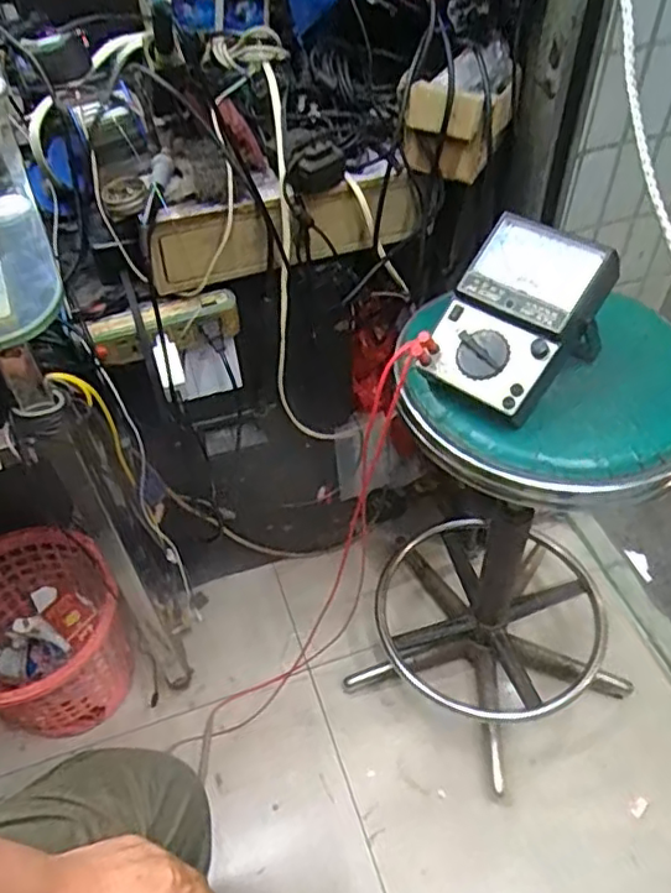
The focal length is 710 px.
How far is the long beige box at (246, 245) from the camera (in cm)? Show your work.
Opposite edges: (152, 252), (414, 193)
True size ≈ 28.1 cm
Size in the image = √((414 − 152)² + (252 − 193)²) = 269 px
Depth = focal length × true size / size in the image = 710 × 28.1 / 269 = 74.2 cm
